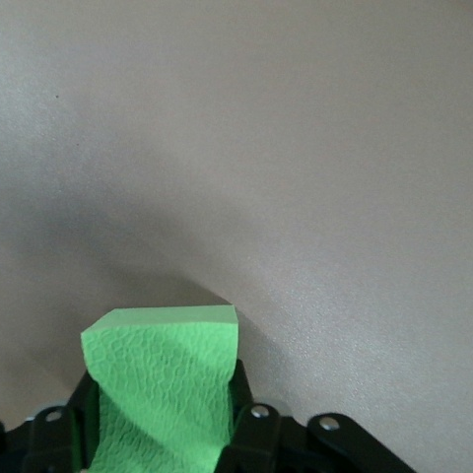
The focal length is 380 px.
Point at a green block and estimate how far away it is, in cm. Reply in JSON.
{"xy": [163, 364], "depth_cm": 13.8}
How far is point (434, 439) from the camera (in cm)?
18.3
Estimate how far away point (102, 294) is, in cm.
19.6
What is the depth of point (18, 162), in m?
0.20
